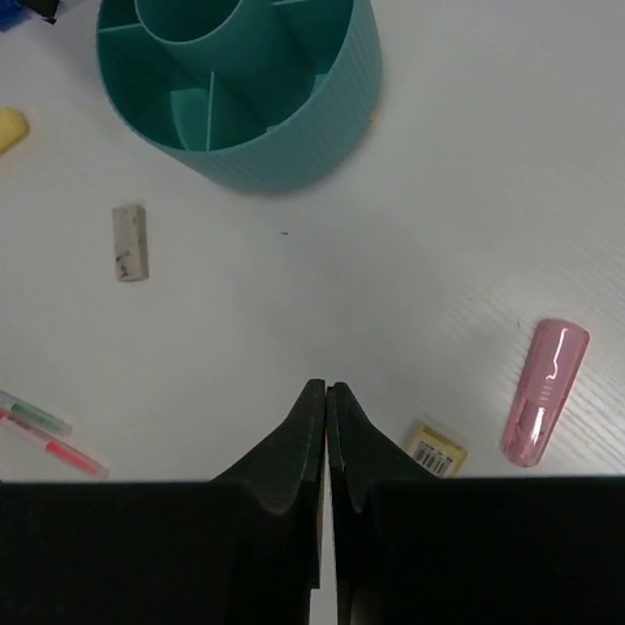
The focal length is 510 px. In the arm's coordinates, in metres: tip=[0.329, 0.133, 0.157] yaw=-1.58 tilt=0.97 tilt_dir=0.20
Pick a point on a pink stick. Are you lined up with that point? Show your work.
Pink stick: pixel (544, 391)
Spot straight below the gripper: (410, 377)
Offset right in the picture ≈ 0.076 m
Offset up in the picture ≈ -0.008 m
Picture right, in the arm's axes = (cos(yaw), sin(yaw)) = (cos(-1.58), sin(-1.58)) = (-0.009, -1.000)
Picture up, in the arm's axes = (-sin(yaw), cos(yaw)) = (1.000, -0.009)
Move = offset right × picture right + offset up × picture up = 0.076 × (-0.009, -1.000) + (-0.008) × (1.000, -0.009) = (-0.009, -0.076) m
Goal = tip + move = (0.329, 0.133) + (-0.009, -0.076) = (0.320, 0.057) m
Length of the move = √((-0.009)² + (-0.076)²) = 0.077 m
Lined up (within 0.02 m)? 0.077 ≥ 0.02, so no
